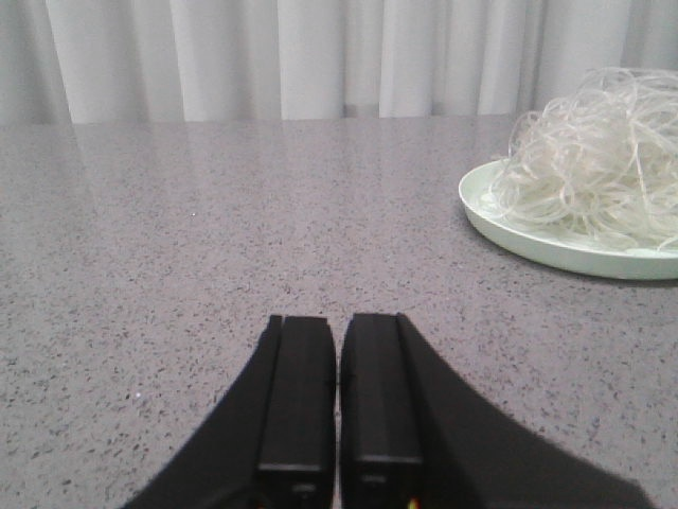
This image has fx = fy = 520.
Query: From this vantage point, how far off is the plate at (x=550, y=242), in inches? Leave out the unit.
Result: 11.6
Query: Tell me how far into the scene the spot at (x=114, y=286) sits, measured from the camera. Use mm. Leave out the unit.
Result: 304
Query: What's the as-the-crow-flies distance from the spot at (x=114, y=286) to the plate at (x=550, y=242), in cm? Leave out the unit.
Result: 25.2
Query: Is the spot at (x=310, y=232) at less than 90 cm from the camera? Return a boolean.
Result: True
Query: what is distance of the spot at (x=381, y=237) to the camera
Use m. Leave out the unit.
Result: 0.355
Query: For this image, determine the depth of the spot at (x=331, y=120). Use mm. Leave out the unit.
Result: 678
